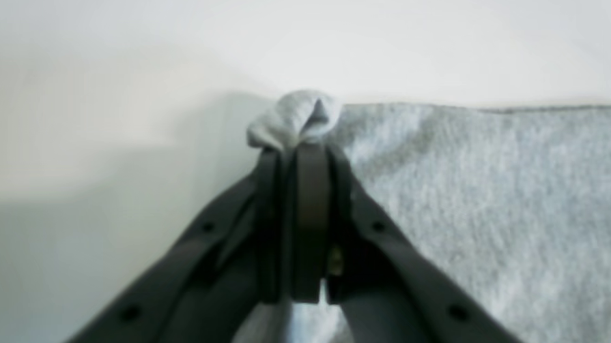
How far is it from the point at [390, 132] over to the point at [77, 316] (inches)?
4.6 in.
At what distance from the camera does the point at [77, 316] appear (inches)?
4.2 in.
What distance is the point at [438, 84] from the camera at (inches)?
5.7 in.
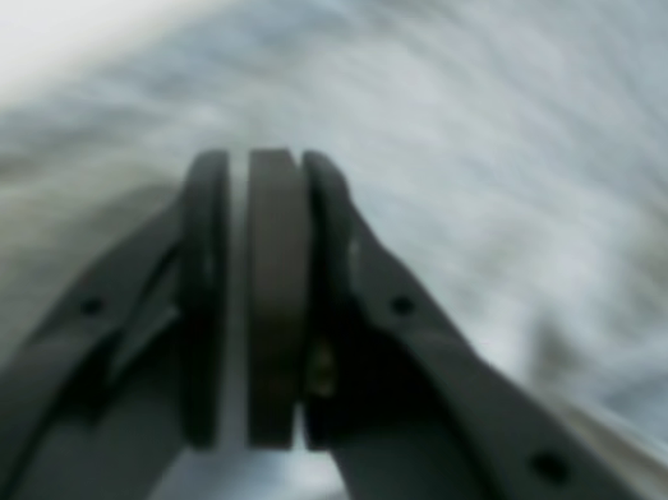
How far is it from the point at [59, 65] over to the point at [598, 379] (inches)?
4.7 in.
At what distance from the camera does the point at [318, 50] appear (inches)?
5.1 in.
What distance is the point at [110, 84] from the camera at (inches)?
5.2 in.
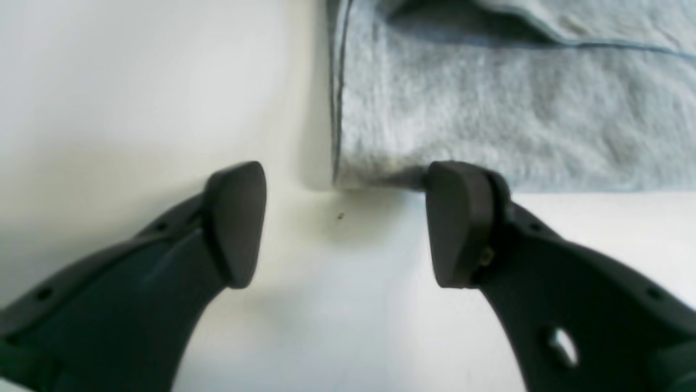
How far is it from the point at [357, 211] over to the point at [673, 152] (inches)?
5.4 in.
At what distance from the camera does the point at [673, 152] appear (inches)?
4.9 in.
What distance is the point at [273, 374] from the camera at (inches)?
4.6 in.
